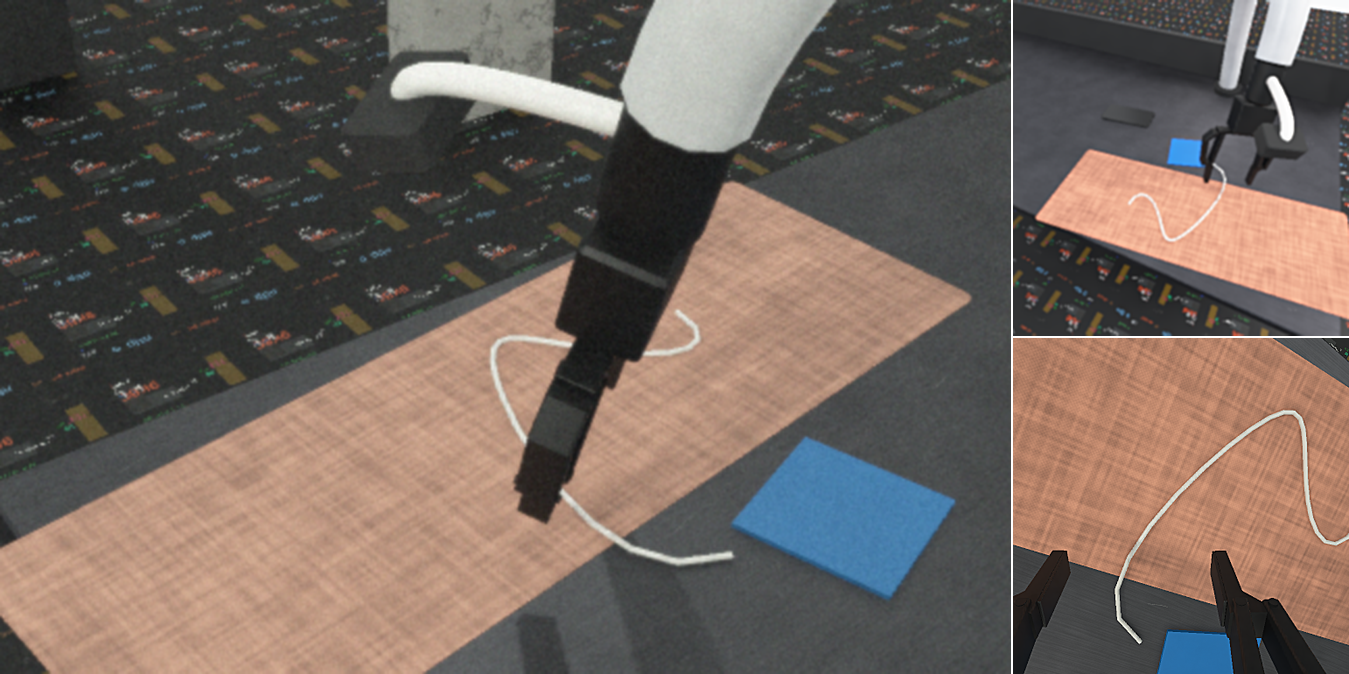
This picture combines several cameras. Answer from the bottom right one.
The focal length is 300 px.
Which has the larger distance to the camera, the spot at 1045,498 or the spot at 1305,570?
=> The spot at 1305,570.
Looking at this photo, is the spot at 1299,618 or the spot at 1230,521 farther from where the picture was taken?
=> Looks like the spot at 1299,618.
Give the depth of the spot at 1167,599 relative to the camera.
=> About 244 mm.
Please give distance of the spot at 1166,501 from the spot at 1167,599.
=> Roughly 82 mm.
